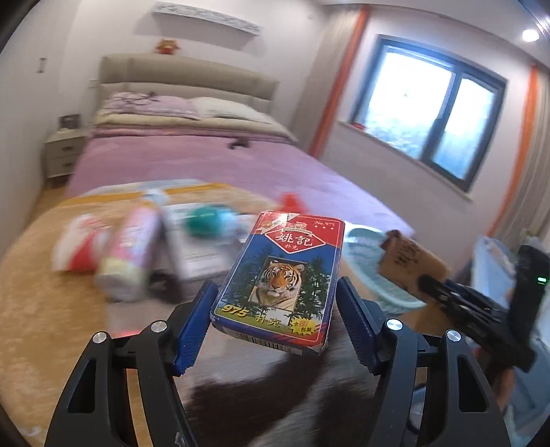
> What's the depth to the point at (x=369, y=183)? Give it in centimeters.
Somewhere near 206.0 centimeters.
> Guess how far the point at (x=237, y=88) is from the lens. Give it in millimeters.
Its depth is about 1945 millimeters.
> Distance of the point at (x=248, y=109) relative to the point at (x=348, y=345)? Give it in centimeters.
Close to 199.7 centimeters.
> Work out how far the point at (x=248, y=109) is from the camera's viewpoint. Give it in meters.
It's about 1.799 meters away.
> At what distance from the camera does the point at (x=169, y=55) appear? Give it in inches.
55.1 inches, roughly.
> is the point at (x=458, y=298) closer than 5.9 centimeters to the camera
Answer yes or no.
no
